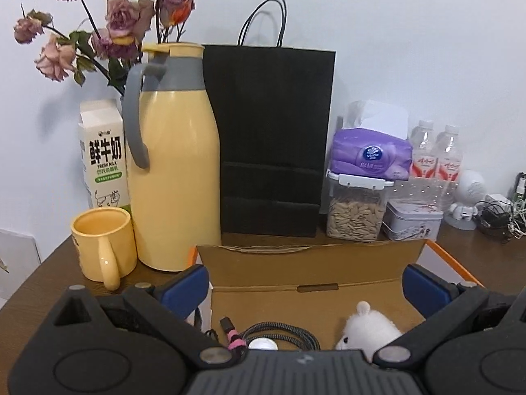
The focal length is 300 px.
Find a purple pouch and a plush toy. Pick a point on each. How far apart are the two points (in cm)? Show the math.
Purple pouch: pixel (359, 151), depth ≈ 49.1 cm
Plush toy: pixel (370, 330), depth ≈ 27.0 cm
Gap in the image plane ≈ 20.1 cm
Depth gap = 49.1 − 27.0 = 22.1 cm
Total distance = √(gap in the image plane² + depth gap²) = √(20.1² + 22.1²) = 29.9 cm
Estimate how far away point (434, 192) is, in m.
0.625
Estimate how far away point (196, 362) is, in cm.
5.6
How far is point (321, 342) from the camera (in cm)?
31.1
